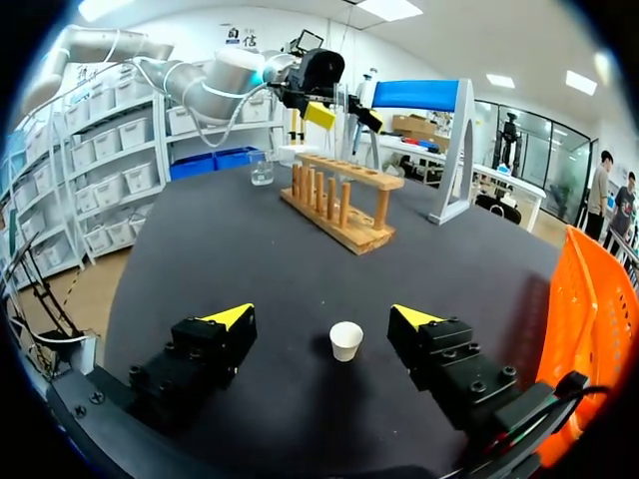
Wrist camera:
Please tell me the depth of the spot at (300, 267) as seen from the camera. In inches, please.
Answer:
roughly 8.7in
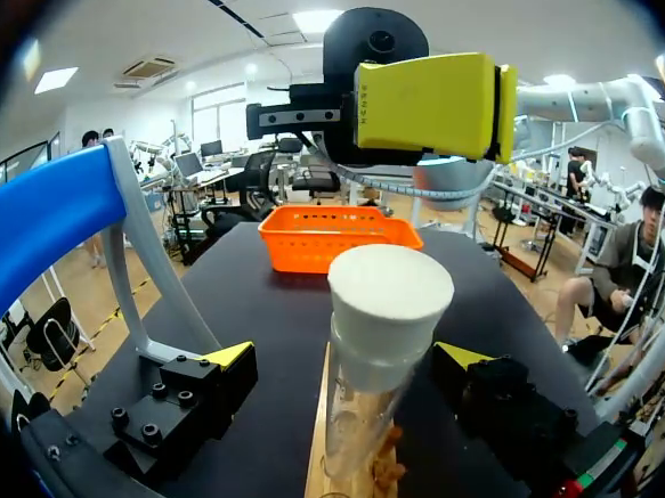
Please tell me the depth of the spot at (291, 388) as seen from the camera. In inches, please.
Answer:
roughly 9.4in
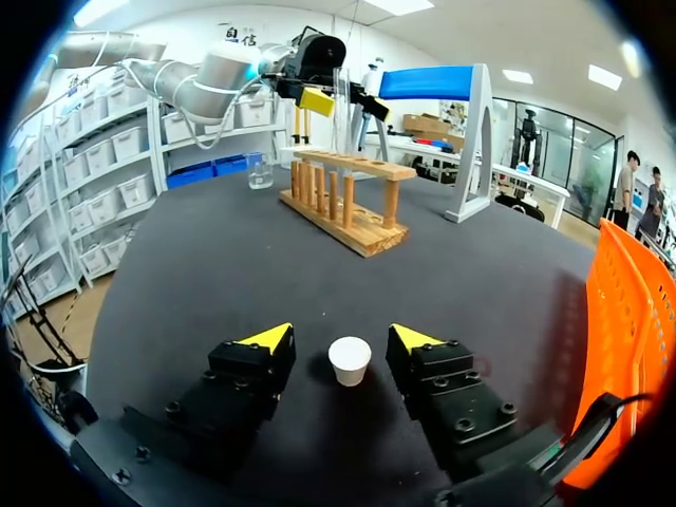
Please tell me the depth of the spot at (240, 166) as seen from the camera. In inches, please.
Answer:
roughly 62.6in
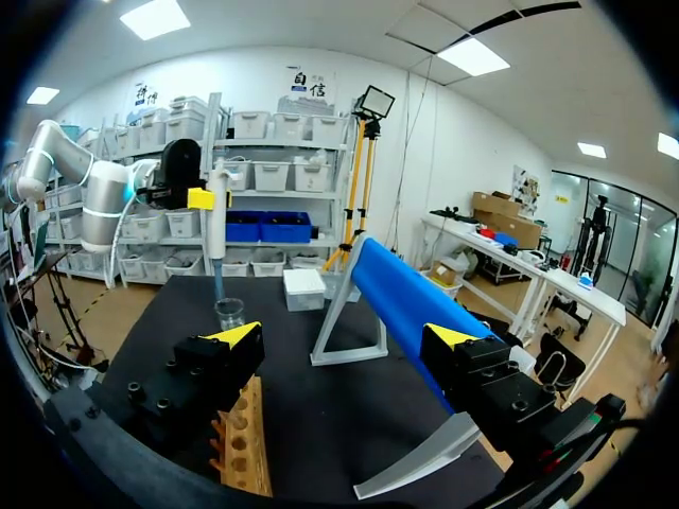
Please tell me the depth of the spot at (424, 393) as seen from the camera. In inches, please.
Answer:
roughly 13.4in
